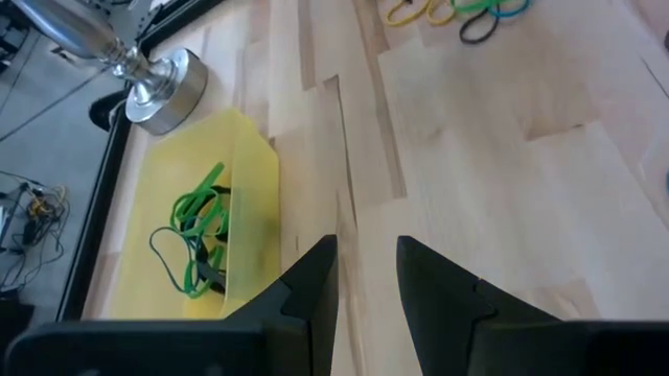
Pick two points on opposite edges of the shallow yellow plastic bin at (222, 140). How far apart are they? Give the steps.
Real size ≈ 13.8 cm
Edges: (132, 214), (278, 214)
Size in the image = 278 - 132 = 146 px
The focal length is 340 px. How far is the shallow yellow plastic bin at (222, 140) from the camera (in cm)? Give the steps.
Depth = focal length * real size / size in the image = 340 * 13.8 / 146 = 32.1 cm
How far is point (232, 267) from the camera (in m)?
0.228
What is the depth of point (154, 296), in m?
0.301
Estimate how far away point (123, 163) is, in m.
0.491
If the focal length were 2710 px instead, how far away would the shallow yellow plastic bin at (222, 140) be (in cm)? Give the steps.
Depth = focal length * real size / size in the image = 2710 * 13.8 / 146 = 256.2 cm
